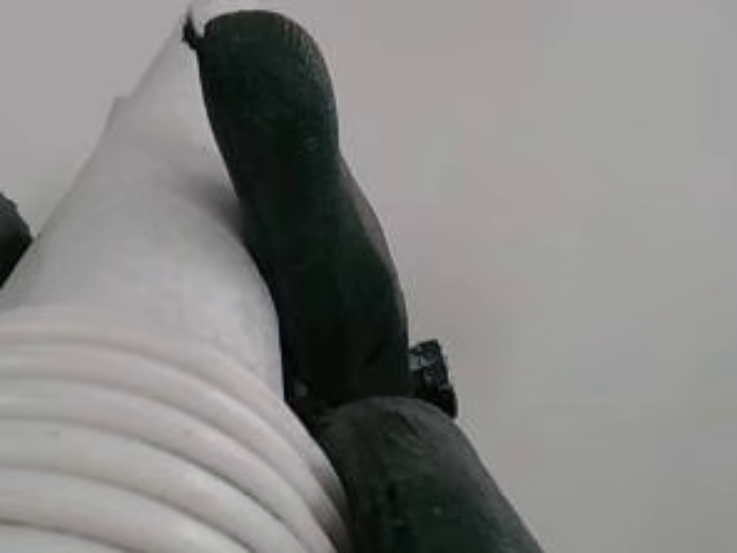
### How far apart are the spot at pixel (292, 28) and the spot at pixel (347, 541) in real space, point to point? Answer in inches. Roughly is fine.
In the real scene, the spot at pixel (292, 28) and the spot at pixel (347, 541) are separated by 3 inches, point to point.

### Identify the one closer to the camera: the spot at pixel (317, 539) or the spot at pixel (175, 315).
Of the spot at pixel (317, 539) and the spot at pixel (175, 315), the shallower in depth is the spot at pixel (317, 539).

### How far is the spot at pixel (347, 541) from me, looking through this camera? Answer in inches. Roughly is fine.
Looking through the camera, the spot at pixel (347, 541) is about 3 inches away.

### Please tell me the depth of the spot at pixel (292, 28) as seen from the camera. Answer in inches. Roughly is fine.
Along the camera's viewing axis, the spot at pixel (292, 28) is 5 inches out.

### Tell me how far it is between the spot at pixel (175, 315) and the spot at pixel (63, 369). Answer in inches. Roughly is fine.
The distance from the spot at pixel (175, 315) to the spot at pixel (63, 369) is 1 inch.

